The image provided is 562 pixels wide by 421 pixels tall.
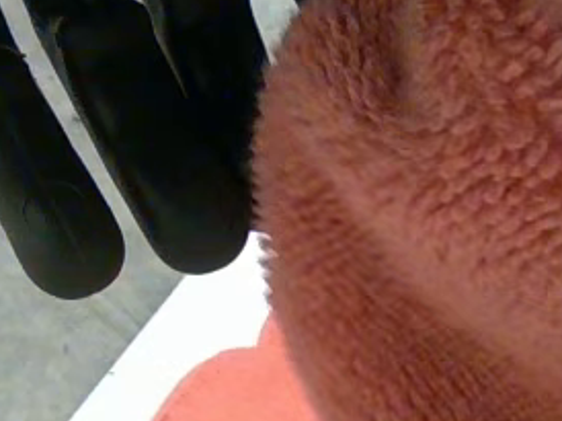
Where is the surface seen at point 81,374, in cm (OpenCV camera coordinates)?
(-16.1, 13.2, 64.1)

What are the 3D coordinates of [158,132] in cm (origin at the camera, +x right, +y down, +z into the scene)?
(-1.9, -1.2, 12.9)

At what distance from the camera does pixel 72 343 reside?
64.1 centimetres

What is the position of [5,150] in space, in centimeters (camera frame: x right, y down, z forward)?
(-4.1, -0.9, 12.2)

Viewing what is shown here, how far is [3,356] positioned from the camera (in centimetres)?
61.5

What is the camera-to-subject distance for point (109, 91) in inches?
5.07

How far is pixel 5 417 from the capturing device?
2.001ft

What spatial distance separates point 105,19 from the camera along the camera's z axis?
0.130m

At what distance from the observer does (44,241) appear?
121 millimetres

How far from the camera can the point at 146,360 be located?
1.924 ft

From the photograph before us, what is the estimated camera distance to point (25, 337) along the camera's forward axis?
0.625 m

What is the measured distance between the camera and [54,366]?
2.074ft
